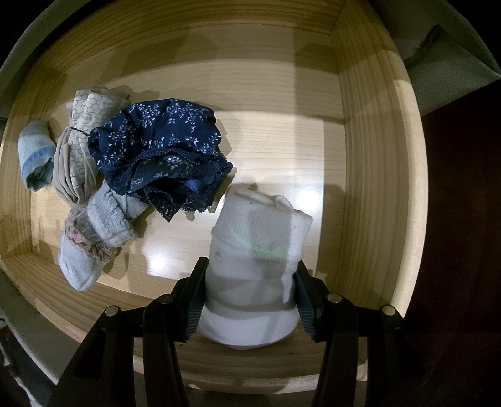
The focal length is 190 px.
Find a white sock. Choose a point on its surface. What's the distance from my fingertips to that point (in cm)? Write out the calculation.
Where the fingertips would meet: pixel (250, 266), depth: about 12.9 cm
White sock: pixel (258, 232), depth: about 9.5 cm
Ahead = object depth - fingertip depth = 9.5 - 12.9 = -3.4 cm
Right of the fingertips: about 0.4 cm
Down from the fingertips: about -2.7 cm
Straight-line distance = sqrt(ahead^2 + right^2 + down^2) = sqrt((-3.4)^2 + 0.4^2 + (-2.7)^2) = 4.4 cm
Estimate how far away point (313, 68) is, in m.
0.13
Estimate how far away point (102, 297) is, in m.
0.14
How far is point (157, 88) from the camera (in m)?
0.13
